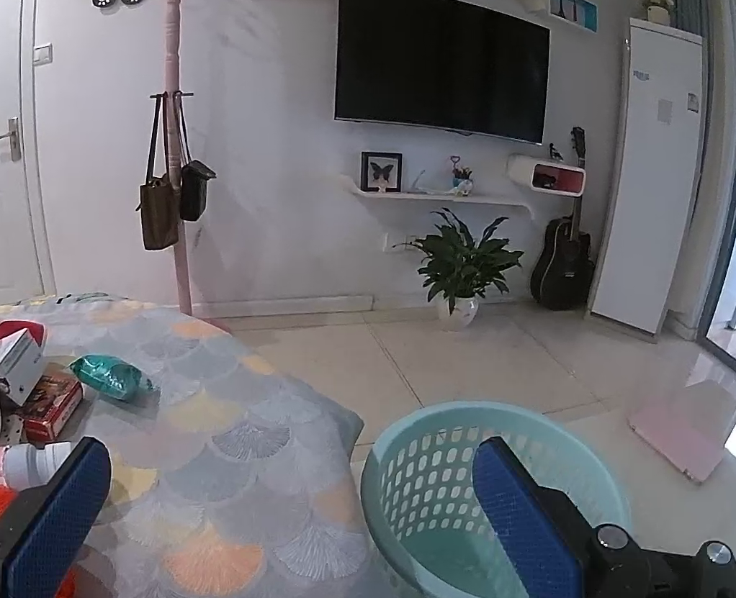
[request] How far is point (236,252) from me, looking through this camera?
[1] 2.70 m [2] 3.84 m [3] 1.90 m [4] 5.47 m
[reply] 3
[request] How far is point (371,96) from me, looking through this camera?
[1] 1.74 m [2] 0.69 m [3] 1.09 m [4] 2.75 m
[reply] 1
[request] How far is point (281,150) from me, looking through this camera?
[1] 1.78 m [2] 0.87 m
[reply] 1
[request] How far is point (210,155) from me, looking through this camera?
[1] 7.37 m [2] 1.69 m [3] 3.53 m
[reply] 2
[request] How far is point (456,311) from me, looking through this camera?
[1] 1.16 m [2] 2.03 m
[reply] 2
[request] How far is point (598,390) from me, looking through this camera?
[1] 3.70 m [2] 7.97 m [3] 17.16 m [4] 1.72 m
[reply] 4
